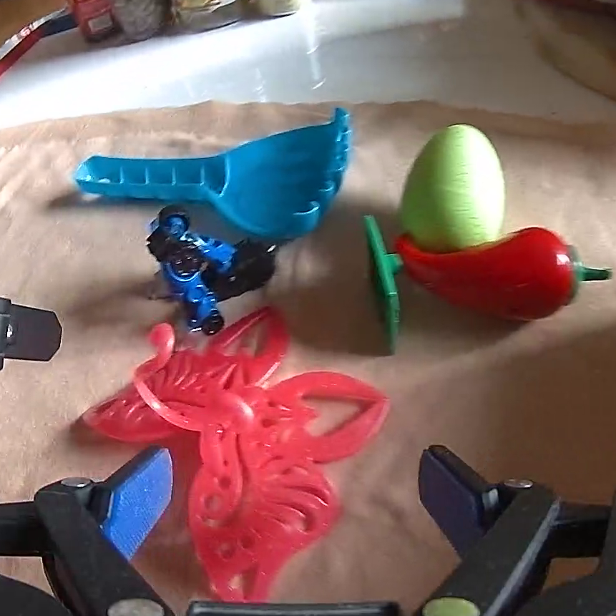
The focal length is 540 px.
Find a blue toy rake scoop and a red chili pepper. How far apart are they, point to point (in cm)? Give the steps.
Blue toy rake scoop: at (273, 186), depth: about 30.9 cm
Red chili pepper: at (519, 276), depth: about 21.1 cm
Difference across the image: about 12.5 cm
Depth difference = 30.9 - 21.1 = 9.8 cm
Straight-line distance = sqrt(difference across the image^2 + depth difference^2) = sqrt(12.5^2 + 9.8^2) = 15.9 cm
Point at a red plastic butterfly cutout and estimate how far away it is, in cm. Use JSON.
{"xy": [261, 499], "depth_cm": 20.0}
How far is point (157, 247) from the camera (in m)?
0.234
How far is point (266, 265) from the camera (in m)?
0.268
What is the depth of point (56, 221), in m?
0.339
